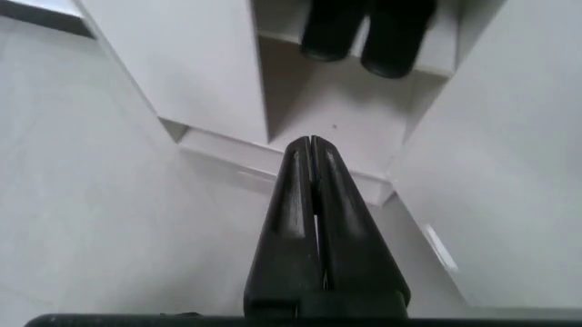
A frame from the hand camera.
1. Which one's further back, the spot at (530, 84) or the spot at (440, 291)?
The spot at (440, 291)
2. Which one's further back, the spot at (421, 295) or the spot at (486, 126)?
The spot at (421, 295)
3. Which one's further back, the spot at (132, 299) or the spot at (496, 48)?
The spot at (132, 299)
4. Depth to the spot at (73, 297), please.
28.9 inches
